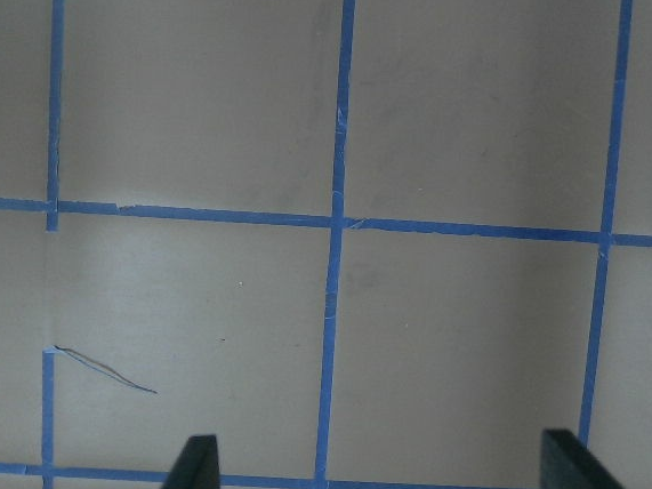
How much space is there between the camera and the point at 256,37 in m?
0.452

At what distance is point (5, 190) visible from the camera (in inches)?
18.21

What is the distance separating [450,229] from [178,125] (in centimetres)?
25.1

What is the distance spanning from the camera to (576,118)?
1.497 ft

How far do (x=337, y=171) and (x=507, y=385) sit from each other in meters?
0.245

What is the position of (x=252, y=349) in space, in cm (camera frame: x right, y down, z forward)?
(-6.5, 9.3, 47.3)

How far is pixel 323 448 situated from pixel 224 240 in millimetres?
208

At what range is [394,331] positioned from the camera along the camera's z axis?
47.1 cm

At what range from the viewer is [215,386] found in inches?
18.72

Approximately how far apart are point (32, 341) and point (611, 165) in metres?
0.532

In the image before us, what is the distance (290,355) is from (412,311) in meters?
0.116

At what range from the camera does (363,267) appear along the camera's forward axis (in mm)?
467

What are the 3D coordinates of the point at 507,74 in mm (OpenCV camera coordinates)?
(155, -145, 454)

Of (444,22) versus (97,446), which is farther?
(97,446)

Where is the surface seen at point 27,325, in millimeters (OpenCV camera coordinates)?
(-263, 71, 472)

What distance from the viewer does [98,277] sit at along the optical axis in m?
0.468

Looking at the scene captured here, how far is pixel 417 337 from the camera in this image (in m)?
0.472

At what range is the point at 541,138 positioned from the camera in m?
0.458

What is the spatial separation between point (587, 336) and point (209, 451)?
1.406 ft
